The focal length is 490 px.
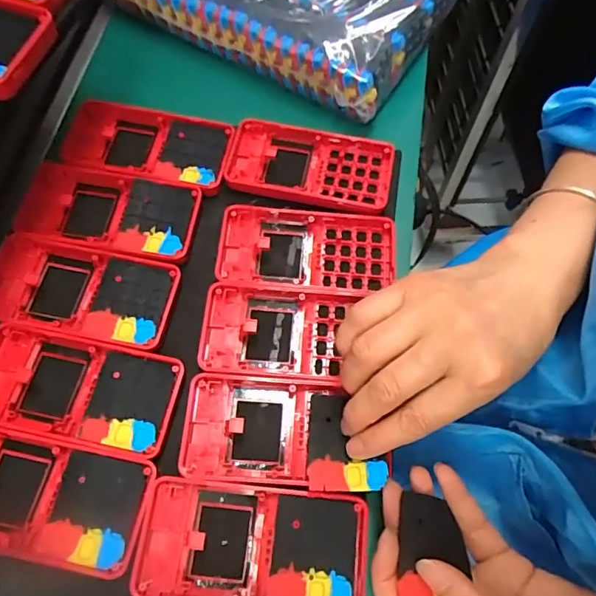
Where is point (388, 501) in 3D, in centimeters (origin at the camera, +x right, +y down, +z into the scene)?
(4.8, 10.9, 25.7)

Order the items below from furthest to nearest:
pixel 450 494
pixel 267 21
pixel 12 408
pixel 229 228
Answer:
pixel 267 21, pixel 229 228, pixel 12 408, pixel 450 494

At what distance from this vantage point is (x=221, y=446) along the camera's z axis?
28.9 centimetres

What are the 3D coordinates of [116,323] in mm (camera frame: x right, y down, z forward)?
(-119, 16, 318)

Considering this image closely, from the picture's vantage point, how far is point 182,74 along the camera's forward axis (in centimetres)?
45.1

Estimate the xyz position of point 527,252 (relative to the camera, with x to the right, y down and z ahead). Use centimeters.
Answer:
(13.5, -2.7, 28.5)

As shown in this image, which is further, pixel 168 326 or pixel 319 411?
pixel 168 326

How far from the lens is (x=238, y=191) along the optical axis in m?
0.368

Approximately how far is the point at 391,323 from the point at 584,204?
15.7 cm

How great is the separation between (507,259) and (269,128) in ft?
0.688

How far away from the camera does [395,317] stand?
25.2 centimetres

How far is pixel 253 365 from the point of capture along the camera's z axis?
0.311 meters

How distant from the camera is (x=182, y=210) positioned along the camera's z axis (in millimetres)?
359

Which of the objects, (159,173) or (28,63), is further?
(159,173)

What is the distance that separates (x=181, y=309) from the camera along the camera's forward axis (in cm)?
32.8

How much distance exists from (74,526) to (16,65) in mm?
253

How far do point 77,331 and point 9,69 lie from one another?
0.153 meters

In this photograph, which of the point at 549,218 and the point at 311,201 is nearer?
the point at 549,218

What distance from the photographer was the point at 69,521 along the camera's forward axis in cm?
26.7

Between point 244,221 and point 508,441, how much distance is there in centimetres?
23.1

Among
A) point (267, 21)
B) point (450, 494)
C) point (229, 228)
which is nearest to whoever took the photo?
point (450, 494)

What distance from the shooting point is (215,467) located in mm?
283

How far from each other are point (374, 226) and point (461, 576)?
22.4 centimetres
